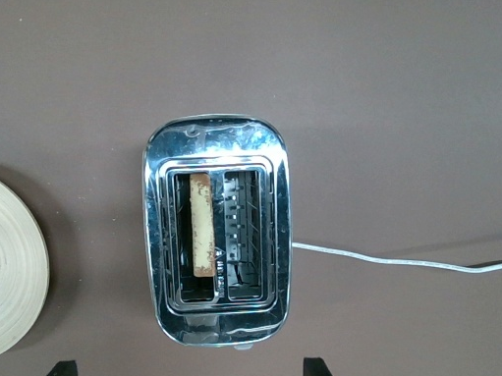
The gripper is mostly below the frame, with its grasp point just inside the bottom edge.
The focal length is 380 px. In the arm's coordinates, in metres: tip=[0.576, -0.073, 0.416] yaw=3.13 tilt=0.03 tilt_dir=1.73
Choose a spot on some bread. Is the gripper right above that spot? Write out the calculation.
Bread: at (202, 236)
Where the gripper would land: (202, 251)
Gap right in the image ≈ 0.001 m
Gap up in the image ≈ 0.016 m
Image right, in the arm's axes = (cos(yaw), sin(yaw)) = (cos(3.13), sin(3.13)) = (-1.000, 0.012)
Image up, in the arm's axes = (-sin(yaw), cos(yaw)) = (-0.012, -1.000)
Move = gap right × image right + gap up × image up = 0.001 × (-1.000, 0.012) + 0.016 × (-0.012, -1.000) = (-0.001, -0.016) m
Goal = tip + move = (0.576, -0.073) + (-0.001, -0.016) = (0.575, -0.089) m
Distance to move = √((-0.001)² + (-0.016)²) = 0.016 m
Lined up (within 0.02 m)? 0.016 < 0.02, so yes
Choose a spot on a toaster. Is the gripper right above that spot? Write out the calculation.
Toaster: at (217, 186)
Where the gripper would land: (202, 251)
Gap right in the image ≈ 0.016 m
Gap up in the image ≈ 0.066 m
Image right, in the arm's axes = (cos(yaw), sin(yaw)) = (cos(3.13), sin(3.13)) = (-1.000, 0.012)
Image up, in the arm's axes = (-sin(yaw), cos(yaw)) = (-0.012, -1.000)
Move = gap right × image right + gap up × image up = 0.016 × (-1.000, 0.012) + 0.066 × (-0.012, -1.000) = (-0.017, -0.066) m
Goal = tip + move = (0.576, -0.073) + (-0.017, -0.066) = (0.559, -0.139) m
Distance to move = √((-0.017)² + (-0.066)²) = 0.068 m
Lined up (within 0.02 m)? 0.068 ≥ 0.02, so no
